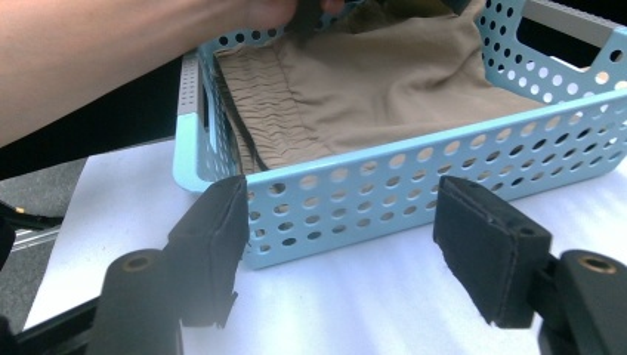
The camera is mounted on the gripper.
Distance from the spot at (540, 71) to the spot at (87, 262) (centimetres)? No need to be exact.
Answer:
Roughly 37 centimetres in a straight line.
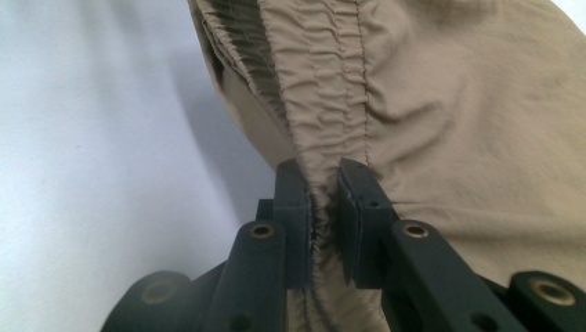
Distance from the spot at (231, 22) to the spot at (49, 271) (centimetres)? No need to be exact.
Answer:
Roughly 12 centimetres in a straight line.
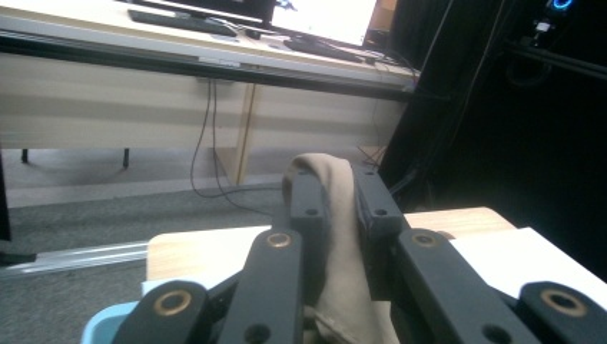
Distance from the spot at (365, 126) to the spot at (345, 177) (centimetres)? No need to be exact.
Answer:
Roughly 180 centimetres in a straight line.
